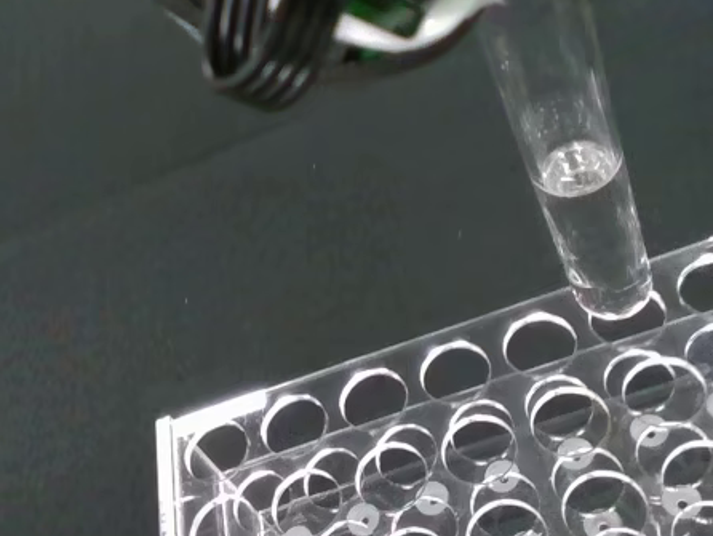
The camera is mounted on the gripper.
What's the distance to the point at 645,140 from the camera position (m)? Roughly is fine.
0.39 m

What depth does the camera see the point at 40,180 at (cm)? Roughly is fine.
49 cm

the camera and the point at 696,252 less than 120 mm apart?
no

